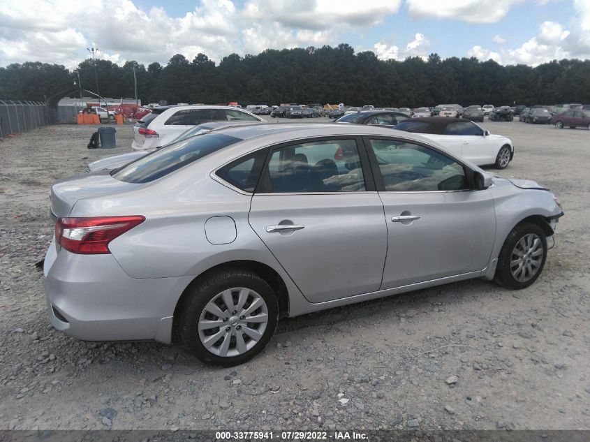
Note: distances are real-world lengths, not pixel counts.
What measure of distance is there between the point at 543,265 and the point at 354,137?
2619 mm

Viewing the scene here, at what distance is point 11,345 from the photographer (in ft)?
11.2

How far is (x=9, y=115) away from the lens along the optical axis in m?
24.2

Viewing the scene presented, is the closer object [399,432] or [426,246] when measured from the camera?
[399,432]

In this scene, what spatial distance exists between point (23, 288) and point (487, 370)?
4235mm

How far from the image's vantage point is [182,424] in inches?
104

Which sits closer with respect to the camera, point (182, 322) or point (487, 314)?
point (182, 322)

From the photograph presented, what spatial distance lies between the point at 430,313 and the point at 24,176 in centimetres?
1098

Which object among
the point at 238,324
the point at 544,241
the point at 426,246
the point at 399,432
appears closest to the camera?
the point at 399,432

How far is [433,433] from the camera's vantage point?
2.59 meters

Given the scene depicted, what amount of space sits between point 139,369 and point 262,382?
901 mm

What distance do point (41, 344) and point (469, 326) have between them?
3440mm

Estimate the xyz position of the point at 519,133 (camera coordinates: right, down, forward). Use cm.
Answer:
(1486, -579, 2986)

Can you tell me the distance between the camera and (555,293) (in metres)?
4.45

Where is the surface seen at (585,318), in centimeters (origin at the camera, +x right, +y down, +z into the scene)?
(255, 86, 396)

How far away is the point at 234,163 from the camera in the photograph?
125 inches

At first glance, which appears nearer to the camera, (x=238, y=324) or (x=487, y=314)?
(x=238, y=324)

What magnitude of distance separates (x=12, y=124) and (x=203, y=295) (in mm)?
27192

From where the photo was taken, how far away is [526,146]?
20.4 m

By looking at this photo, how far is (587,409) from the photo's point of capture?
2.79 metres

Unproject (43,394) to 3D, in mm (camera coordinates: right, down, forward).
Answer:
(-1614, 1112, 2891)

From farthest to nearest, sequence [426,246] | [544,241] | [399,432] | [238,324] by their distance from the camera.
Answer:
[544,241] → [426,246] → [238,324] → [399,432]

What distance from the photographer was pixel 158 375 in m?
3.13
